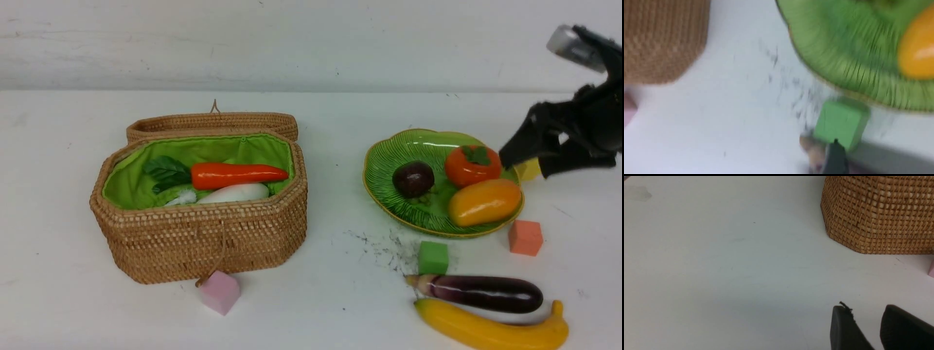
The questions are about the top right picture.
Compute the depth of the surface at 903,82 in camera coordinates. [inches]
About 10.9 in

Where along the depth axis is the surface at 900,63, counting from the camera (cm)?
About 26.7 cm

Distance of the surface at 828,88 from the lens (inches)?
About 13.0 in

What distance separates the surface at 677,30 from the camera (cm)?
About 34.2 cm

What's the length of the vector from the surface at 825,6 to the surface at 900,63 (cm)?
About 10.0 cm

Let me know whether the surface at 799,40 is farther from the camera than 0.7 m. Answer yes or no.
No

